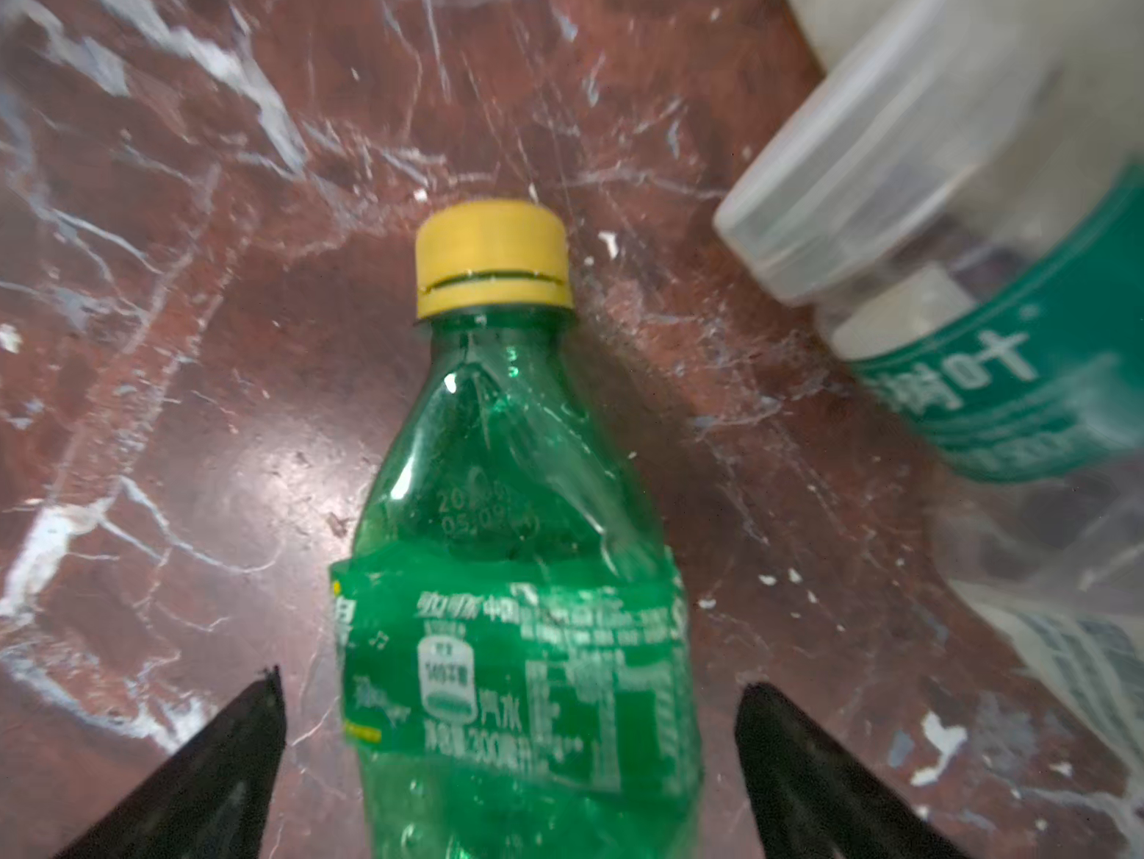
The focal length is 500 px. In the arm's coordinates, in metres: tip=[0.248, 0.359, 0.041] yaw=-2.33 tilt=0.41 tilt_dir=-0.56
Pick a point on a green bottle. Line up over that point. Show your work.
Green bottle: at (519, 588)
Spot straight below the gripper: (498, 705)
Error right in the image ≈ 0.005 m
Error up in the image ≈ 0.027 m
Image right, in the arm's axes = (cos(yaw), sin(yaw)) = (cos(-2.33), sin(-2.33)) = (-0.688, -0.725)
Image up, in the arm's axes = (-sin(yaw), cos(yaw)) = (0.725, -0.688)
Move = error right × image right + error up × image up = 0.005 × (-0.688, -0.725) + 0.027 × (0.725, -0.688) = (0.016, -0.022) m
Target = tip + move = (0.248, 0.359) + (0.016, -0.022) = (0.264, 0.337) m
Length of the move = √(0.016² + (-0.022)²) = 0.027 m
Lined up before moving (within 0.02 m)? 0.027 ≥ 0.02, so no
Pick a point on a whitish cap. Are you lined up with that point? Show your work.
Whitish cap: at (832, 197)
Spot straight below the gripper: (498, 705)
Error right in the image ≈ 0.047 m
Error up in the image ≈ 0.080 m
Image right, in the arm's axes = (cos(yaw), sin(yaw)) = (cos(-2.33), sin(-2.33)) = (-0.688, -0.725)
Image up, in the arm's axes = (-sin(yaw), cos(yaw)) = (0.725, -0.688)
Move = error right × image right + error up × image up = 0.047 × (-0.688, -0.725) + 0.080 × (0.725, -0.688) = (0.026, -0.089) m
Target = tip + move = (0.248, 0.359) + (0.026, -0.089) = (0.274, 0.270) m
Length of the move = √(0.026² + (-0.089)²) = 0.093 m
Lined up (within 0.02 m)? 0.093 ≥ 0.02, so no
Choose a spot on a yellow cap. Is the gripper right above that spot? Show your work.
Yellow cap: at (492, 258)
Spot straight below the gripper: (498, 705)
Error right in the image ≈ 0.000 m
Error up in the image ≈ 0.077 m
Image right, in the arm's axes = (cos(yaw), sin(yaw)) = (cos(-2.33), sin(-2.33)) = (-0.688, -0.725)
Image up, in the arm's axes = (-sin(yaw), cos(yaw)) = (0.725, -0.688)
Move = error right × image right + error up × image up = 0.000 × (-0.688, -0.725) + 0.077 × (0.725, -0.688) = (0.056, -0.053) m
Target = tip + move = (0.248, 0.359) + (0.056, -0.053) = (0.304, 0.306) m
Length of the move = √(0.056² + (-0.053)²) = 0.077 m
Lined up (within 0.02 m)? 0.077 ≥ 0.02, so no
